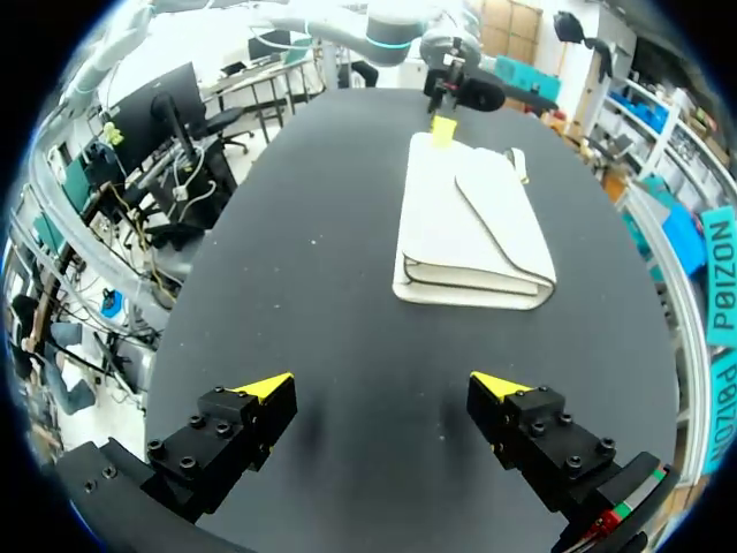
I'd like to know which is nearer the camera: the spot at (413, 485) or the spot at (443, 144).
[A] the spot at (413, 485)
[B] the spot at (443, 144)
[A]
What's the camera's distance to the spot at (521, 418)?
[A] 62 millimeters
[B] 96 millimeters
[A]
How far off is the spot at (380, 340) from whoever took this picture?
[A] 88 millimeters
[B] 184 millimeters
[B]
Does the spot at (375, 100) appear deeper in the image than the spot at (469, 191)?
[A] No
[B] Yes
[B]
